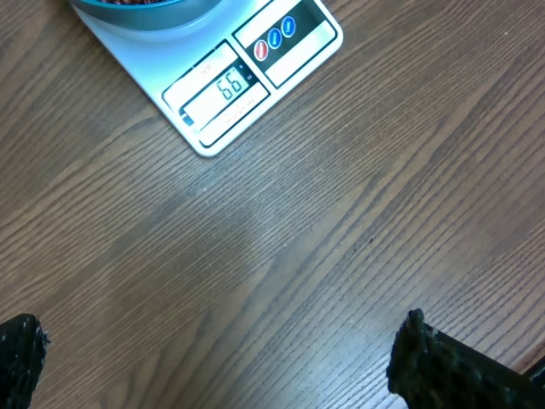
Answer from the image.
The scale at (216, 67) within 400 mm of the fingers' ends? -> Yes
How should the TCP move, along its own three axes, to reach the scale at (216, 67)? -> Left 6 mm; up 42 mm; forward 233 mm
